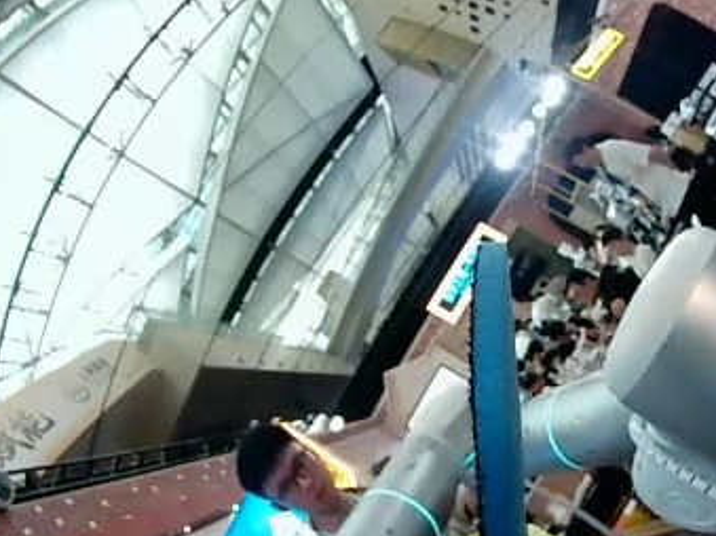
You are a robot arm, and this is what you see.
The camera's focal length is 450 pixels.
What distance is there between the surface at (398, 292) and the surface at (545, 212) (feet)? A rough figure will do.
9 ft

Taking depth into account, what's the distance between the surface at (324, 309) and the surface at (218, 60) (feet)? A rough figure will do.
13 ft

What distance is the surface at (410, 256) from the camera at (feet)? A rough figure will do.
25 ft

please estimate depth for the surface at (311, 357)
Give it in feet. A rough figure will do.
22 ft

